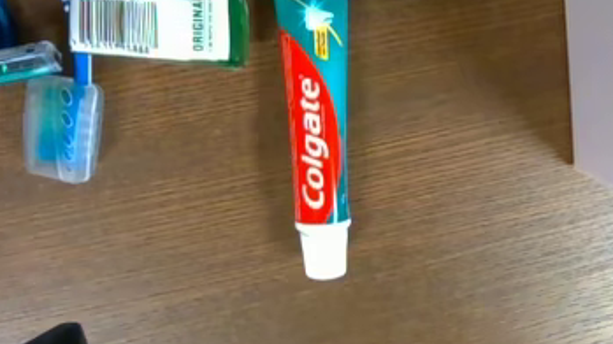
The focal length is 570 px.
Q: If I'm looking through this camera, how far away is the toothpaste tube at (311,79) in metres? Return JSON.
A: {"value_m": 0.202}
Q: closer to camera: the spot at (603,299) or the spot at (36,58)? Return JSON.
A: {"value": "spot at (36,58)"}
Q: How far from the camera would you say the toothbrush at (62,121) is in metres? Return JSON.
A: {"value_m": 0.205}
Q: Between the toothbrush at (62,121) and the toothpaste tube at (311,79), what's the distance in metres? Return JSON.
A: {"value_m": 0.086}
